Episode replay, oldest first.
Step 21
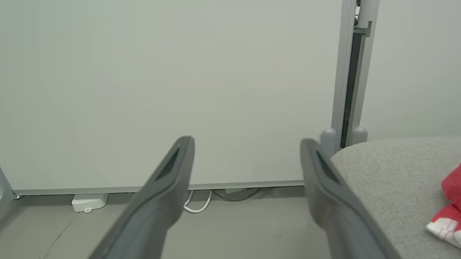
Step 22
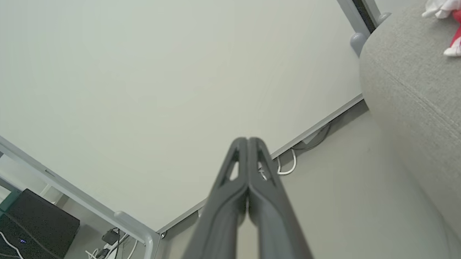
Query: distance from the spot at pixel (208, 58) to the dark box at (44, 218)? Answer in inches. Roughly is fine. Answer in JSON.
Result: {"result_in": 77}
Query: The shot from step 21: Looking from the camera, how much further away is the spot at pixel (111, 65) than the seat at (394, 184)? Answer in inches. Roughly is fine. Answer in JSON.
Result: {"result_in": 13}
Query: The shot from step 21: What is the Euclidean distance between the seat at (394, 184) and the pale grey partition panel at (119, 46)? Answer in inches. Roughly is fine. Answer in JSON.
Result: {"result_in": 24}
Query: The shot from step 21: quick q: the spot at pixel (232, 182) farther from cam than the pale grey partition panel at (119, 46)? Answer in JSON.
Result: {"result": true}
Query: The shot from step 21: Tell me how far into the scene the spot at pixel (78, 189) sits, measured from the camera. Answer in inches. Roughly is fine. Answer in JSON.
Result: {"result_in": 33}
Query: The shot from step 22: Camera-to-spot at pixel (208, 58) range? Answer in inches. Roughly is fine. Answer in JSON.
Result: {"result_in": 28}
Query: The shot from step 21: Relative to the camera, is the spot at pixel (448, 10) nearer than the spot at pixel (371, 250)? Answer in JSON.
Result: {"result": false}
